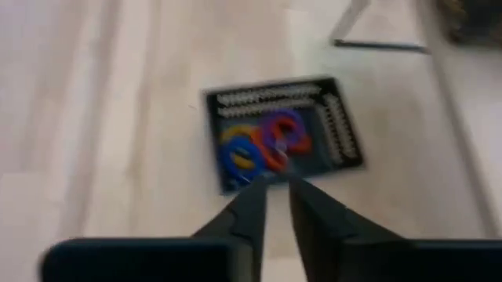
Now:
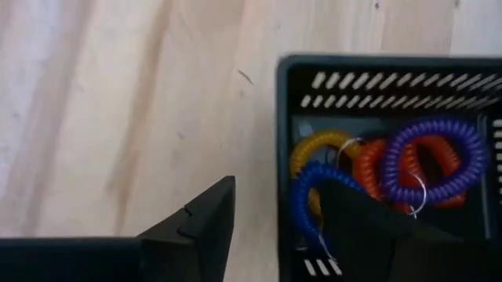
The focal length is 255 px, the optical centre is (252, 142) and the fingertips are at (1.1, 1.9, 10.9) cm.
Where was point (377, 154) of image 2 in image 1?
[262, 132]
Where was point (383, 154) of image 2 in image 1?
[264, 131]
